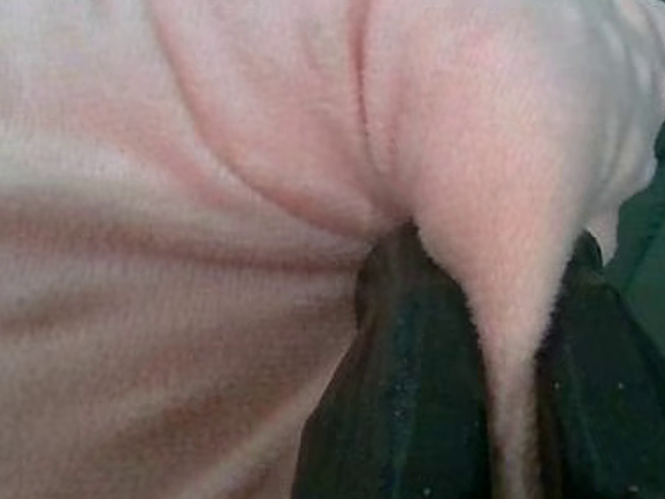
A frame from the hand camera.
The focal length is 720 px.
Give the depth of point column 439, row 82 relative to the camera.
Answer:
Point column 439, row 82 sits about 7.9cm away.
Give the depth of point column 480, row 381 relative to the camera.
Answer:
Point column 480, row 381 sits about 6.4cm away.
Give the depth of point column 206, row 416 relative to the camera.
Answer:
Point column 206, row 416 sits about 9.3cm away.
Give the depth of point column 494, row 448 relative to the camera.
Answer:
Point column 494, row 448 sits about 6.5cm away.
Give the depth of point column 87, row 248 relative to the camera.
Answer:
Point column 87, row 248 sits about 9.3cm away.
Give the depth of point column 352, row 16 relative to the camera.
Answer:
Point column 352, row 16 sits about 9.2cm away.
